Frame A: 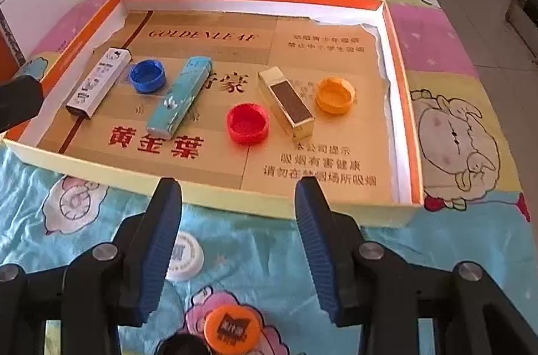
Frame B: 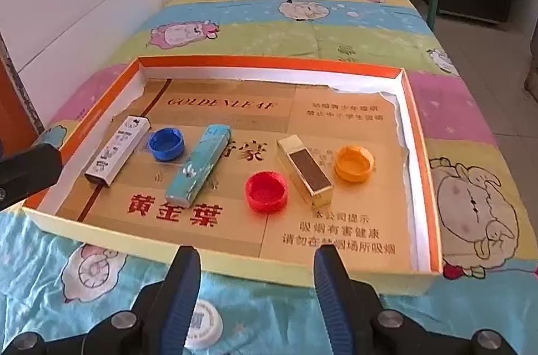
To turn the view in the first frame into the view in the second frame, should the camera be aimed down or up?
up
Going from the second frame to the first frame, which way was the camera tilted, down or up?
down
